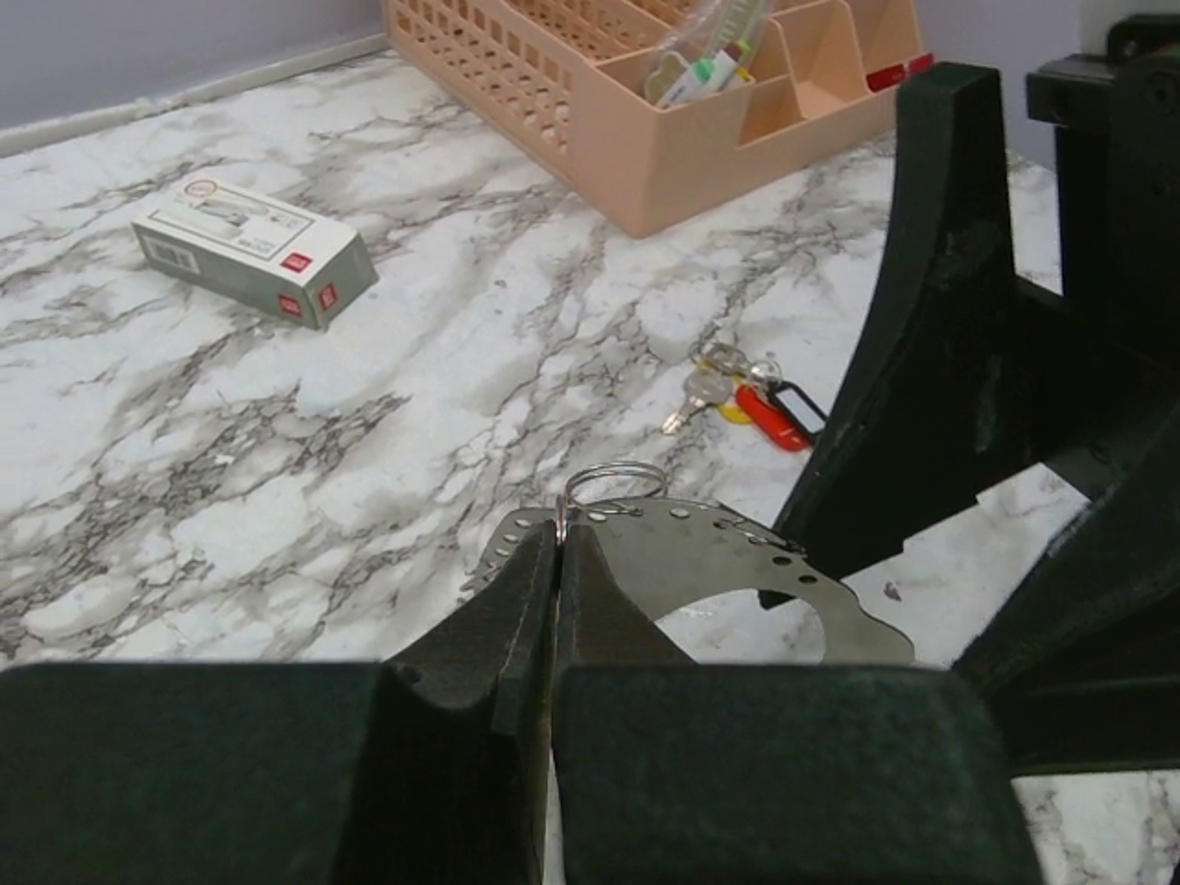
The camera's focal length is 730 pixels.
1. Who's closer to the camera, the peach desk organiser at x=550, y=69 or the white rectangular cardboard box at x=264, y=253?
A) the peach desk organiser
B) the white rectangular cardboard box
B)
